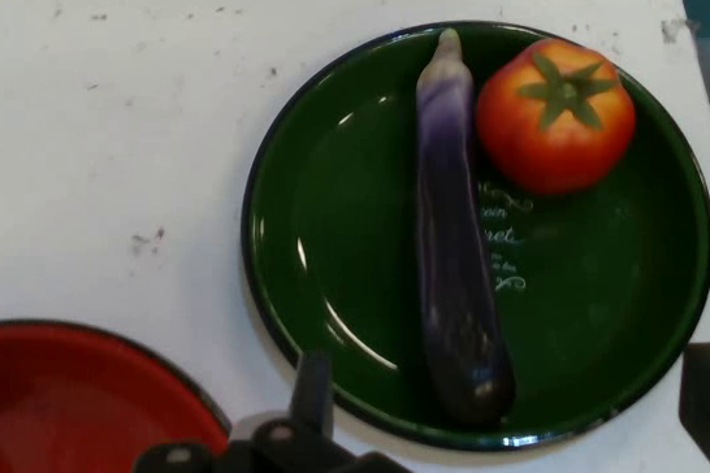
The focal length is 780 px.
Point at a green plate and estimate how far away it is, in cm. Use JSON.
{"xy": [332, 208], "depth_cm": 41.6}
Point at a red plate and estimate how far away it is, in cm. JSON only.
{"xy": [59, 432], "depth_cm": 37.3}
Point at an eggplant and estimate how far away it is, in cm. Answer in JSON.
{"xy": [455, 248], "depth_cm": 36.8}
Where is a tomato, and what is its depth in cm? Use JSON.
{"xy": [554, 117], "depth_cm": 36.7}
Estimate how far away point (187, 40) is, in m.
0.468
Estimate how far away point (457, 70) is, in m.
0.410
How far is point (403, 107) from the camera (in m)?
0.439
